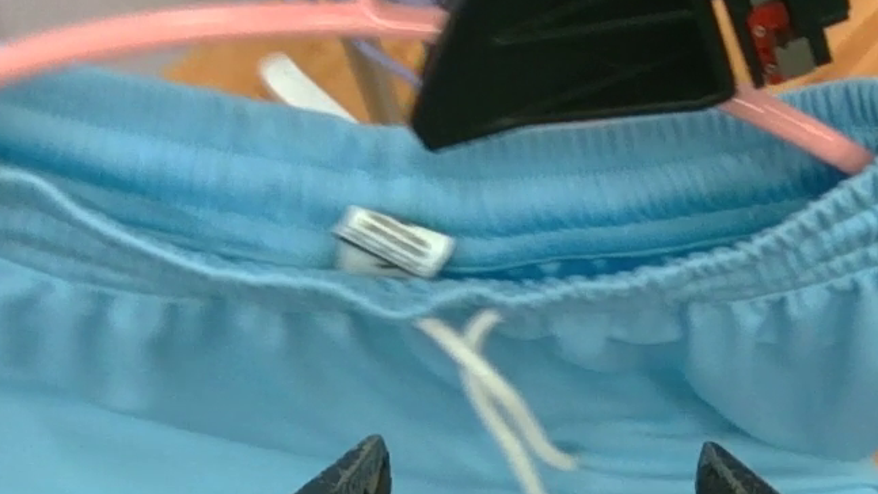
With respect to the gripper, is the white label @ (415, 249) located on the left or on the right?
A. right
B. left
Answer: B. left
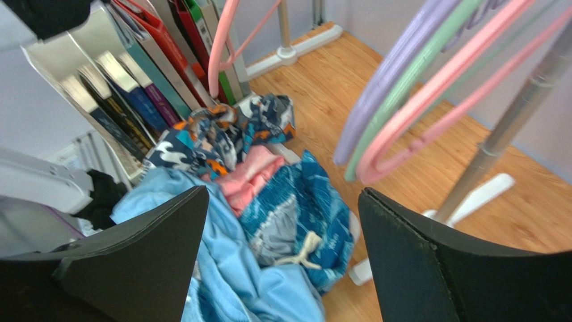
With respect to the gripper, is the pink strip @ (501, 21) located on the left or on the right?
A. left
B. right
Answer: B. right
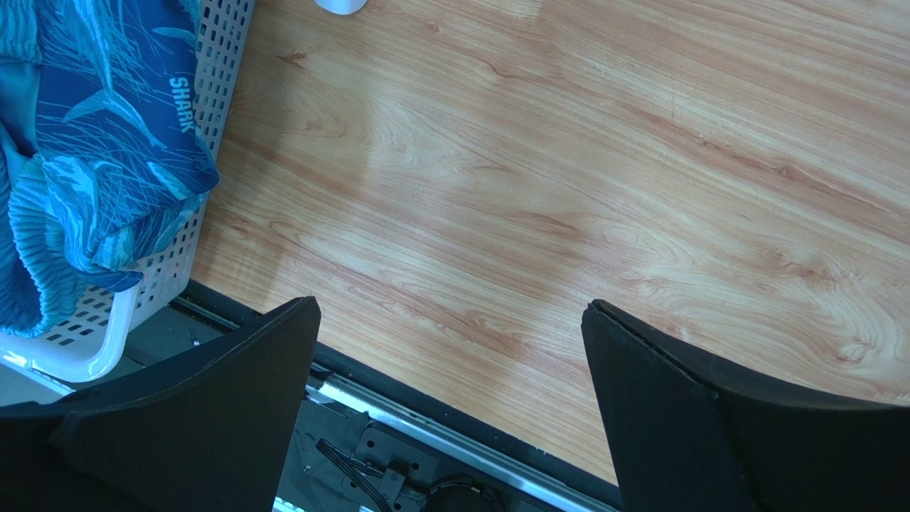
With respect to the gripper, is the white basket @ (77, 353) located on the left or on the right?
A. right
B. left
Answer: B. left
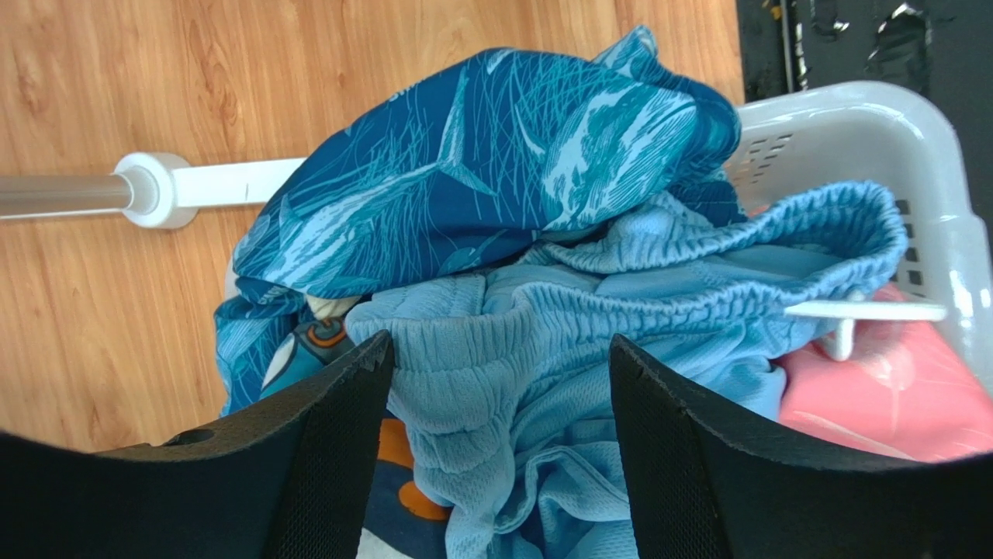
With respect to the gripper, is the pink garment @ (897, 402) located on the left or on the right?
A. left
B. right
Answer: B. right
